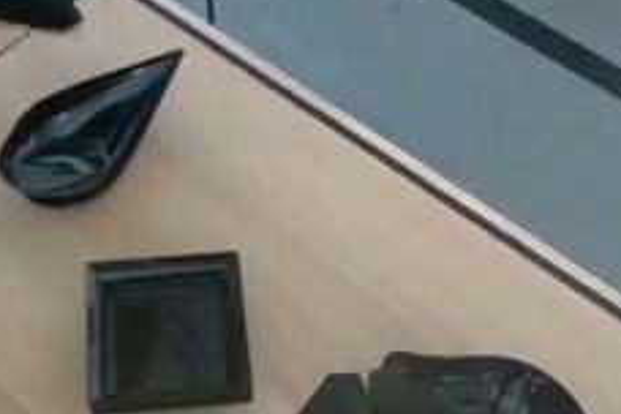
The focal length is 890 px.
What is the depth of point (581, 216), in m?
1.482
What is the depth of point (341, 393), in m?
0.097
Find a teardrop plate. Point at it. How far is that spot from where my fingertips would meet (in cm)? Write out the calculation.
Where the fingertips would meet: pixel (372, 411), depth ≈ 10.9 cm
Teardrop plate: pixel (88, 129), depth ≈ 40.2 cm
Forward = object depth - fingertip depth = 40.2 - 10.9 = 29.3 cm
Right of the fingertips ≈ -10.0 cm
Down from the fingertips ≈ -7.8 cm
Straight-line distance = √(forward² + right² + down²) = √(29.3² + (-10.0)² + (-7.8)²) = 31.9 cm
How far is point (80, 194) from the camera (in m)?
0.399
